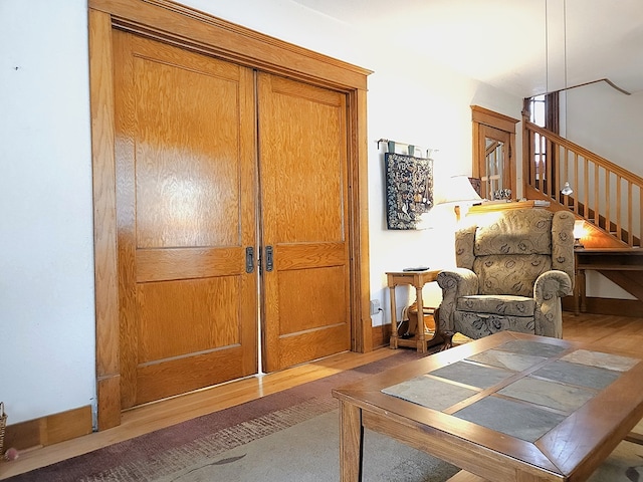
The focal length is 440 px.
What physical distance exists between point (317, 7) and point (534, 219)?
7.60 ft

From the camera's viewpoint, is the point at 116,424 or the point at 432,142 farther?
the point at 432,142

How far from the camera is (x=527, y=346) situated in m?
1.92

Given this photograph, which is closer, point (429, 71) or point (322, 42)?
point (322, 42)

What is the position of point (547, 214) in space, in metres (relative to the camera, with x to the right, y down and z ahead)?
(1.79, -0.21, 3.48)

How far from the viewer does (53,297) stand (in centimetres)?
206

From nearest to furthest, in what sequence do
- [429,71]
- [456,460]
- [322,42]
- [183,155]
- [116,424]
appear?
[456,460]
[116,424]
[183,155]
[322,42]
[429,71]

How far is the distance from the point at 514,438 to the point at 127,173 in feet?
7.36

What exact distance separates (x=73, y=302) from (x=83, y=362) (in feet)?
0.97

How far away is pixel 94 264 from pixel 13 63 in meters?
0.97

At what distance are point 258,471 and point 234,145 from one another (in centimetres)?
195

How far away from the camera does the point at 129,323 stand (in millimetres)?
2434

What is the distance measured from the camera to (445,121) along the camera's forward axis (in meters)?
4.41

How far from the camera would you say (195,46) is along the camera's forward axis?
8.68ft

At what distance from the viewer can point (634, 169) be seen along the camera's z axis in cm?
559

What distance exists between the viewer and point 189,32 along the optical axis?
255cm

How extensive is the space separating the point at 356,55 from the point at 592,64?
2.65 metres

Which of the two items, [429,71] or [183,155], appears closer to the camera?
[183,155]

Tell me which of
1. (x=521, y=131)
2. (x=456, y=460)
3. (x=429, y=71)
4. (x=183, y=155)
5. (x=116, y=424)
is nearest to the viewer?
(x=456, y=460)

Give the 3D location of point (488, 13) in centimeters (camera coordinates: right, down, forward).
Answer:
(127, -173, 334)

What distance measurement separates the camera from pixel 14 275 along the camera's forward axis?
1.96m

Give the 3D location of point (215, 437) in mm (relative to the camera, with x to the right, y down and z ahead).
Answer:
(-489, 906, 2023)

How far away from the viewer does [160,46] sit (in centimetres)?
256
